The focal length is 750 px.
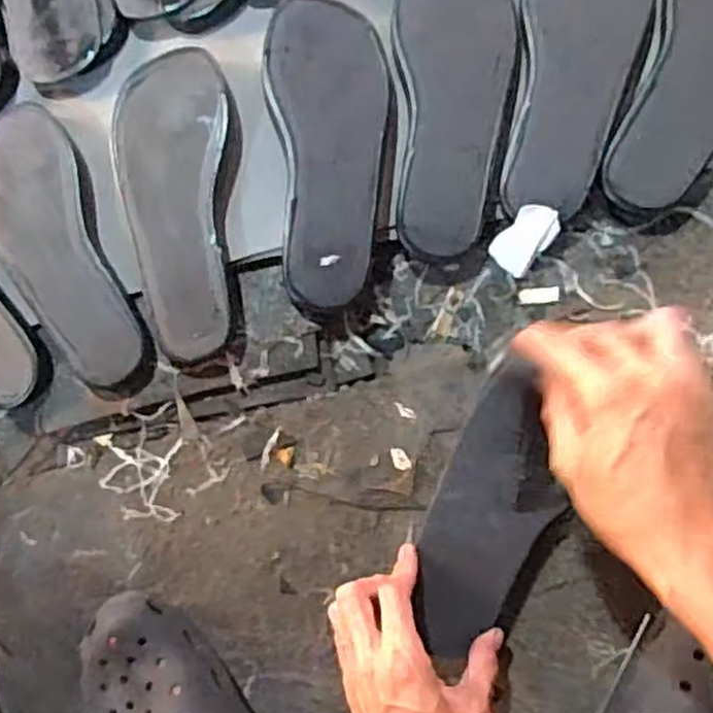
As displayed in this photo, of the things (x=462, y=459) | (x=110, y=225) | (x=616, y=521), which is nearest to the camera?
(x=616, y=521)

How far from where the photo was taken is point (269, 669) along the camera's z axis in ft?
1.859

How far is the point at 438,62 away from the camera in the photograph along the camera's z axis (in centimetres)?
58.6

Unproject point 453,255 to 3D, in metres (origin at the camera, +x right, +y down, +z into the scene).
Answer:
(0.069, -0.072, 0.576)

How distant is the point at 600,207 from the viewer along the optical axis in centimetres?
59.8

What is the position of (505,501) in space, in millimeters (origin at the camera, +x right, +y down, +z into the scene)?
(100, 103, 521)

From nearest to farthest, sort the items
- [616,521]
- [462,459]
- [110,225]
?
[616,521], [462,459], [110,225]

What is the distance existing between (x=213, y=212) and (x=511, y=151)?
0.224 metres

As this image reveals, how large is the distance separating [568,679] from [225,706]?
0.829 ft

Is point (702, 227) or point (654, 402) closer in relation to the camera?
point (654, 402)

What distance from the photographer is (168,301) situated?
0.552 metres

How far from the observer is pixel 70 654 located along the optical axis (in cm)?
56.5

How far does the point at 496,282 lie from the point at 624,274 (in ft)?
0.306

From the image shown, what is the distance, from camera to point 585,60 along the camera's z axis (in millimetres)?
580

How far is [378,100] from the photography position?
58.0 cm

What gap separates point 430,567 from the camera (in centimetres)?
51.9

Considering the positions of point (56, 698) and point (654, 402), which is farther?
point (56, 698)

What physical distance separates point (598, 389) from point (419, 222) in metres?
0.204

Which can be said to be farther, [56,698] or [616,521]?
[56,698]

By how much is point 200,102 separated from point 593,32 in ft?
0.942

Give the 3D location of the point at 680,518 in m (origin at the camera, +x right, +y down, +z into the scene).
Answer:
(0.162, 0.085, 0.394)

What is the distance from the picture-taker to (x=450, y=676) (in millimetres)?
502

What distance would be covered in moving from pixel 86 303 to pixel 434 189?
275 mm
